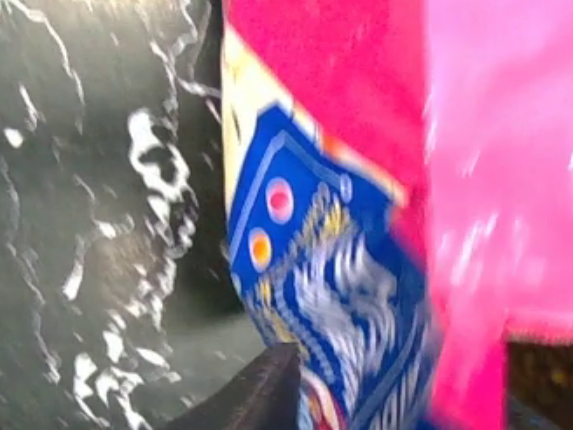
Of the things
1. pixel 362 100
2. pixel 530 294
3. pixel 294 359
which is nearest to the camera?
pixel 530 294

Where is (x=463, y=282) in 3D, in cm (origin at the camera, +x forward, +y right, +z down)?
(8.4, 2.2, 0.8)

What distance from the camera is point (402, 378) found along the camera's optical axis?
99 millimetres

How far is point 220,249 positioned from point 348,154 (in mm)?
250

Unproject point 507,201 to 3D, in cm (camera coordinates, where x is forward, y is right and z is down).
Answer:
(8.5, 2.8, -0.2)

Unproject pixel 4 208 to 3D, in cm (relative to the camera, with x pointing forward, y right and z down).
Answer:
(33.7, -12.9, -0.2)

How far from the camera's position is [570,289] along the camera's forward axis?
81mm

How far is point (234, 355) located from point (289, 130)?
24.9cm

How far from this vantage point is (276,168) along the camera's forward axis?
0.158m

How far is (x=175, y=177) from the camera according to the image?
351mm

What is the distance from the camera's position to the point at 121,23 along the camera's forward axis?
332mm

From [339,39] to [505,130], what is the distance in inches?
1.76

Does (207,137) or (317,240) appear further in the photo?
(207,137)

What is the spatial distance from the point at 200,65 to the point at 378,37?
245 millimetres

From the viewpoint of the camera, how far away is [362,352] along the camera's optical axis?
117 millimetres

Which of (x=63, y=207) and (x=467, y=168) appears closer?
(x=467, y=168)

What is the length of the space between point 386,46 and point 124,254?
269 mm

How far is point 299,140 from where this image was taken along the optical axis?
144 mm

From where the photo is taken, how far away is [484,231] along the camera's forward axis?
8.4cm

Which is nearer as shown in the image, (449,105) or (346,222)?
(449,105)

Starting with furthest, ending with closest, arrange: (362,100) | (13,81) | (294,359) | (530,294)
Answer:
(13,81) → (294,359) → (362,100) → (530,294)

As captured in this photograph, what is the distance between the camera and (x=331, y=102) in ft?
0.414

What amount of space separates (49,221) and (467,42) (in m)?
0.286
